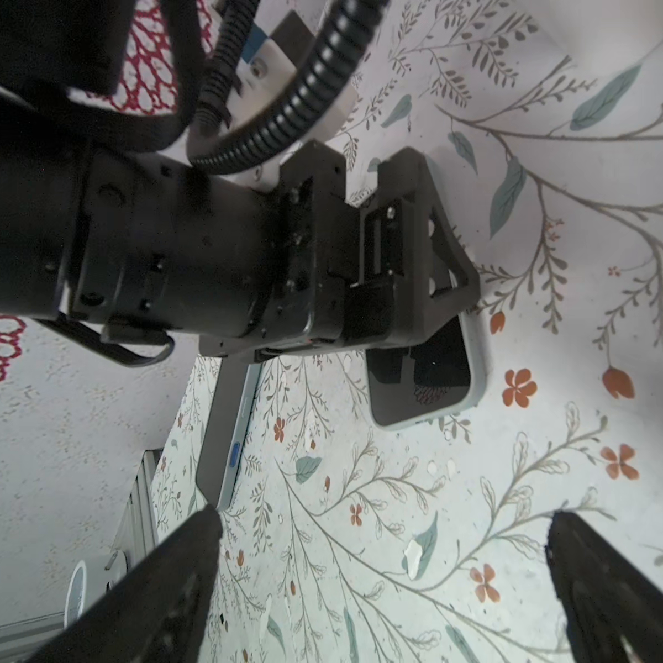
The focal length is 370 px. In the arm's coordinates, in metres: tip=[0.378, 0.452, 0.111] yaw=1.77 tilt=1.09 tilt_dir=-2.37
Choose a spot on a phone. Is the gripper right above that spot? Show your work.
Phone: pixel (429, 378)
Going straight down, the gripper lands at: (538, 519)
Gap right in the picture ~ -0.045 m
Gap up in the picture ~ 0.059 m
Picture right, in the arm's axes = (cos(yaw), sin(yaw)) = (cos(1.77), sin(1.77)) = (-0.198, 0.980)
Picture up, in the arm's axes = (-sin(yaw), cos(yaw)) = (-0.980, -0.198)
Move = gap right * picture right + gap up * picture up = -0.045 * (-0.198, 0.980) + 0.059 * (-0.980, -0.198) = (-0.049, -0.056) m
Target = tip + move = (0.378, 0.452) + (-0.049, -0.056) = (0.329, 0.396) m
Length of the move = sqrt((-0.049)**2 + (-0.056)**2) = 0.074 m
Lined up (within 0.02 m)? 0.074 >= 0.02, so no
